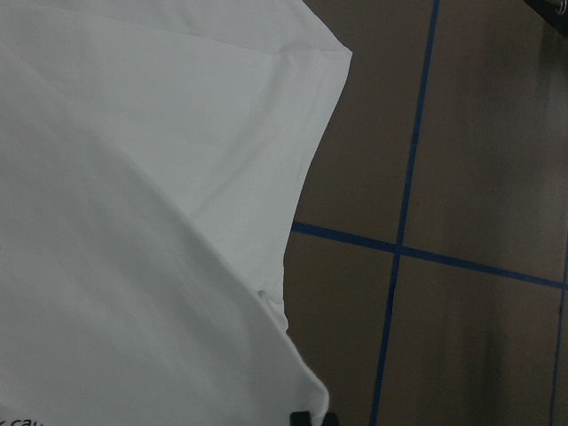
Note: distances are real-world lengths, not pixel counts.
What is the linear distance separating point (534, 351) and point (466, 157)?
331mm

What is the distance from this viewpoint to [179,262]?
221 millimetres

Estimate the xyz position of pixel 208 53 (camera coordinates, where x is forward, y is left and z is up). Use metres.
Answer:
(0.332, 0.061, 0.130)

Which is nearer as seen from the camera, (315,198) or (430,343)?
(315,198)

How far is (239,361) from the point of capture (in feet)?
0.685

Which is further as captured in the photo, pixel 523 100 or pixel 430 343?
pixel 523 100

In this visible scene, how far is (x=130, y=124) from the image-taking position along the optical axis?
0.304m

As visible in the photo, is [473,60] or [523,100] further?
[523,100]

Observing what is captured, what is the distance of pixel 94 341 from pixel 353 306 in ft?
0.874

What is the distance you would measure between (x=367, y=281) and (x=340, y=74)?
0.215m

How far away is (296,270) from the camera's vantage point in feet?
1.277

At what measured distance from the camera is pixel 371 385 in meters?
0.440

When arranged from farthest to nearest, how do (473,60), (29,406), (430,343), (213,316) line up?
(473,60) > (430,343) > (29,406) > (213,316)

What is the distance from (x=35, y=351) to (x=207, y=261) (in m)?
0.113

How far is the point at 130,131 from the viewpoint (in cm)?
30.4

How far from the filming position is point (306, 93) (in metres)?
0.394

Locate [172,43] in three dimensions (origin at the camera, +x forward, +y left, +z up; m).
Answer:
(0.317, 0.086, 0.133)

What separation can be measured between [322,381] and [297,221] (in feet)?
0.522

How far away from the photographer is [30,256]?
9.30 inches

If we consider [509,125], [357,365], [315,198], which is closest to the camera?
[315,198]

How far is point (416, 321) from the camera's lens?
48.0cm

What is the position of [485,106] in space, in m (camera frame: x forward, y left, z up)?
(0.558, -0.271, 0.147)

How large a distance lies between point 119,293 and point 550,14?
2.497 ft
